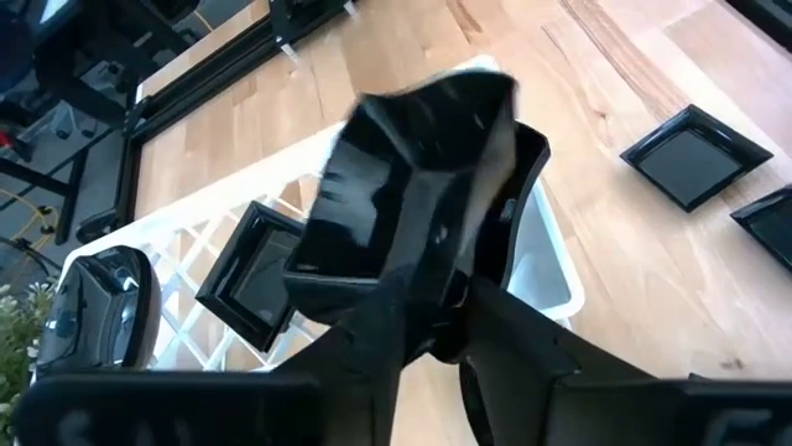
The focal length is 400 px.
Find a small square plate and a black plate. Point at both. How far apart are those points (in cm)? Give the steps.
Small square plate: at (694, 155), depth ≈ 28.3 cm
Black plate: at (243, 290), depth ≈ 21.7 cm
Offset across the image ≈ 30.7 cm
Depth offset = 28.3 - 21.7 = 6.6 cm
Distance = √(offset across the image² + depth offset²) = √(30.7² + 6.6²) = 31.4 cm
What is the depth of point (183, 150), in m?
0.603
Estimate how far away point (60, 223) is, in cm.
273.6
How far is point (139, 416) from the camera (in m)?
0.034
